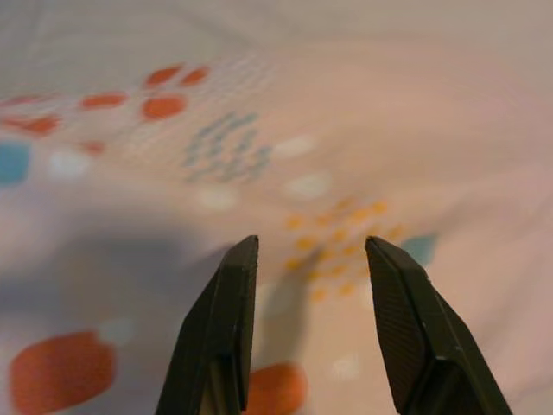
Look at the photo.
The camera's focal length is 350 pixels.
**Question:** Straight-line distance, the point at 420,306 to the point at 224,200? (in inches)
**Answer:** 3.4

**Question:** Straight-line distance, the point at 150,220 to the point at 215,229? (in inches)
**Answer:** 0.9

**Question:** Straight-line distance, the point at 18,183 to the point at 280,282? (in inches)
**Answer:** 3.9

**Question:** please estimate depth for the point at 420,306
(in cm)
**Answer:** 7.7

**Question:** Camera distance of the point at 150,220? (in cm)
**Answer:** 12.1

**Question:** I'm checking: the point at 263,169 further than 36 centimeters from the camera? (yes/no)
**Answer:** no

